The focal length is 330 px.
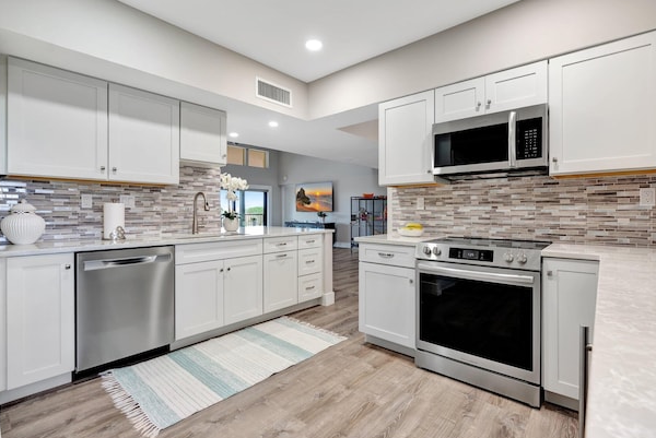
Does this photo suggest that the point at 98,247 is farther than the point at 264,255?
No

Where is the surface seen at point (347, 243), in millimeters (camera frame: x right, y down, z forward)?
(593, 739, 10095)

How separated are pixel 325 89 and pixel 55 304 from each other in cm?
303

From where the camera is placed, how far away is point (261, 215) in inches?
444

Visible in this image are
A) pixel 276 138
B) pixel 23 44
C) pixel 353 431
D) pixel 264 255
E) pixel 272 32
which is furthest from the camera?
pixel 276 138

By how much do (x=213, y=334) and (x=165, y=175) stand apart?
4.92 ft

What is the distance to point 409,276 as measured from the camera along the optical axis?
2.50m

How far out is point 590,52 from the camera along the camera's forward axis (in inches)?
80.7

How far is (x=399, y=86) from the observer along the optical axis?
2.99m

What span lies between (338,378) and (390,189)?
1.89 meters

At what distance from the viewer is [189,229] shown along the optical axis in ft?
11.3

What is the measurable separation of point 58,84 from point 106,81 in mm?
324

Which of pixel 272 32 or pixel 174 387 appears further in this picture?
pixel 272 32

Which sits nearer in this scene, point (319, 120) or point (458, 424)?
point (458, 424)

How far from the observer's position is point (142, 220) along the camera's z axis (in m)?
3.08

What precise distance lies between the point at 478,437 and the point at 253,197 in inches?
396

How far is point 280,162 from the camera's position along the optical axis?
11574 millimetres

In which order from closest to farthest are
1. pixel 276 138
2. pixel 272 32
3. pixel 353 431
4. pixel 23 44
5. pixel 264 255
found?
pixel 353 431
pixel 23 44
pixel 272 32
pixel 264 255
pixel 276 138

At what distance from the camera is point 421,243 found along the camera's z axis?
2420 mm

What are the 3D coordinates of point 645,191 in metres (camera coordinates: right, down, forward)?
(2.05, -0.18, 2.08)

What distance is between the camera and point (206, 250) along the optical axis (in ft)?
9.28

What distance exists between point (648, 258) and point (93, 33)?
3.58 metres

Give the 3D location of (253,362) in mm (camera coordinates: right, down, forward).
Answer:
(-566, 1084, 2500)
